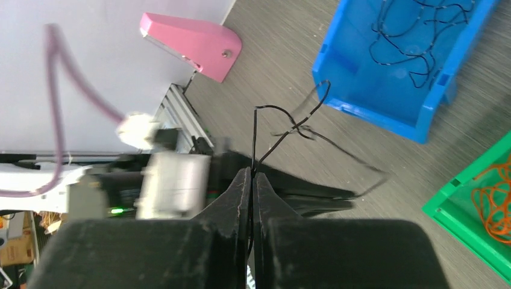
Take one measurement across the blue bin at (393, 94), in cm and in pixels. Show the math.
Physical size: about 15.3 cm
Opposite edges: (332, 19), (457, 71)
Size in pixels = sqrt((457 - 332)^2 + (71 - 19)^2) = 135 px
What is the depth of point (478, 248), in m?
0.288
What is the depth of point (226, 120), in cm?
60.8
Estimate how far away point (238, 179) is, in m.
0.123
